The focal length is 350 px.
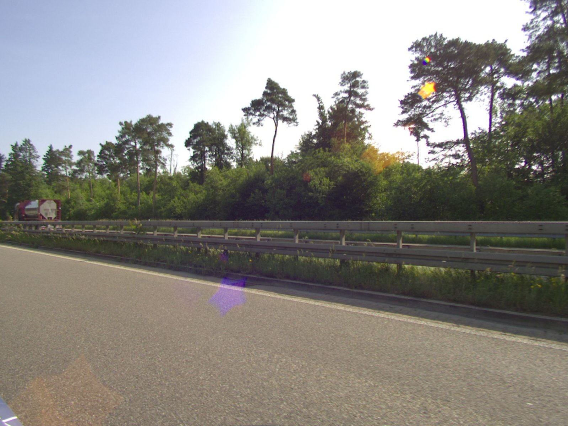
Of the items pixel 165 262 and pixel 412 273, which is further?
pixel 165 262

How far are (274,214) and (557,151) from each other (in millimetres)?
30499

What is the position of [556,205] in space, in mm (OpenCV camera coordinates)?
(20726, -561, 28368)

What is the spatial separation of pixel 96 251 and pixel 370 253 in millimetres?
11242

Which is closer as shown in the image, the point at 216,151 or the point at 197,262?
the point at 197,262

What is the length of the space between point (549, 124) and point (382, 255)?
42363 mm

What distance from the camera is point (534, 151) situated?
126 feet

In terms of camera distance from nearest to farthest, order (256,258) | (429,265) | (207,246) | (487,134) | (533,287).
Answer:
(533,287) → (429,265) → (256,258) → (207,246) → (487,134)

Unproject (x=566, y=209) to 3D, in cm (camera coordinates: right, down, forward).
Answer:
(2069, -24, 2735)

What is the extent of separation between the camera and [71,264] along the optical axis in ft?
36.9

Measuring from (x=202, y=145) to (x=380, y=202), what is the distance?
39197mm

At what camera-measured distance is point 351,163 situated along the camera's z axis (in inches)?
1587

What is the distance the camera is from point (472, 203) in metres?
30.0

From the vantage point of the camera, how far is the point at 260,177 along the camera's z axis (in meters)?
44.0

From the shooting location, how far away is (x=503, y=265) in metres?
5.98

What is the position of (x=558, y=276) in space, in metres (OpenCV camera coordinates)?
(4.49, 1.02, 6.11)

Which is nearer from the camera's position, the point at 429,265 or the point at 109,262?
the point at 429,265

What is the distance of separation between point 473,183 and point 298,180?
57.2ft

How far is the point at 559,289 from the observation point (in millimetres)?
5319

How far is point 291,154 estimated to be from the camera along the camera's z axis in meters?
48.0

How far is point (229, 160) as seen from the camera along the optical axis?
70357mm

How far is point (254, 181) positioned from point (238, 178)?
2553 mm

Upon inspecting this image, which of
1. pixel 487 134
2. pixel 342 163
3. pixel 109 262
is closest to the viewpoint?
pixel 109 262
